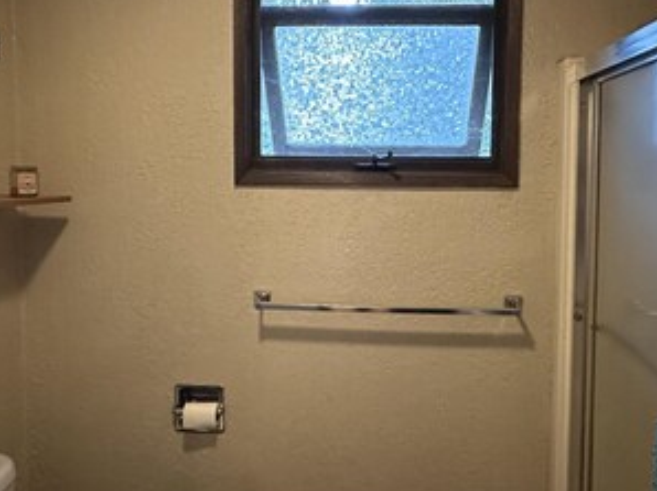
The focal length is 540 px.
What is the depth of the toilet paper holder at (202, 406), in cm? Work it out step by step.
Edge pixels: (172, 409), (225, 409)
True size ≈ 15.6 cm
Apparent size = 225 − 172 = 53 px
Distance from the camera = focal length × true size ÷ apparent size = 540 × 15.6 ÷ 53 = 158.9 cm
